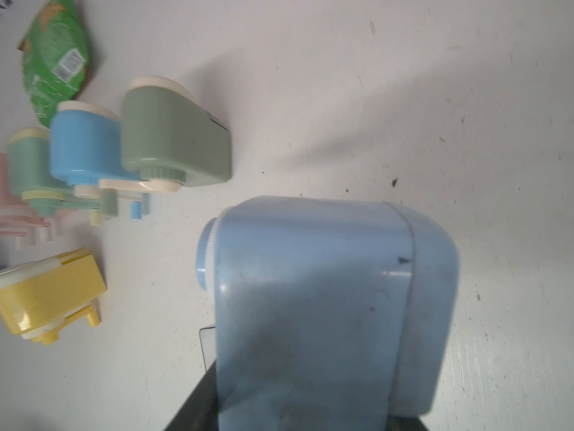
Distance, the point at 527,315 to the point at 482,140 in cm?
Answer: They're about 11.3 cm apart.
need distance the point at 211,408 to the point at 190,141
Measure in cm.
Answer: The distance is about 18.4 cm.
Distance from camera to the point at 218,391: does it exceed 10 cm? (yes/no)
Answer: no
Estimate, in the real 3D scene, the distance from the point at 149,175 to the point at 133,31. Measure in cm.
Answer: Around 23.2 cm.
Depth reading at the point at 211,408 in cm?
Answer: 5.6 cm from the camera.
Compare the depth of the point at 482,140 and the point at 133,31. Which is farther?
Answer: Probably the point at 133,31.
